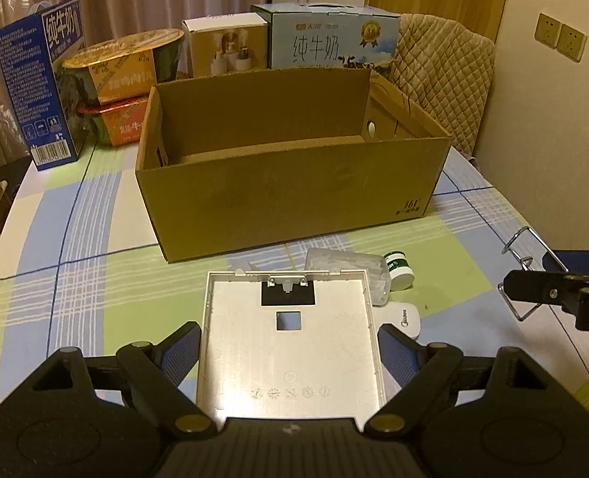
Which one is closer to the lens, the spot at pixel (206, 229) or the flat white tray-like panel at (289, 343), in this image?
flat white tray-like panel at (289, 343)
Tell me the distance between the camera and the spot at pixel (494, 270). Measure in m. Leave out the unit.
0.375
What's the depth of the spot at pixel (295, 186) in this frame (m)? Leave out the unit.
0.325
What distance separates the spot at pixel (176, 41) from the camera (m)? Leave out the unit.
0.423
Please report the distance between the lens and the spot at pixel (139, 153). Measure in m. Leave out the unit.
0.283
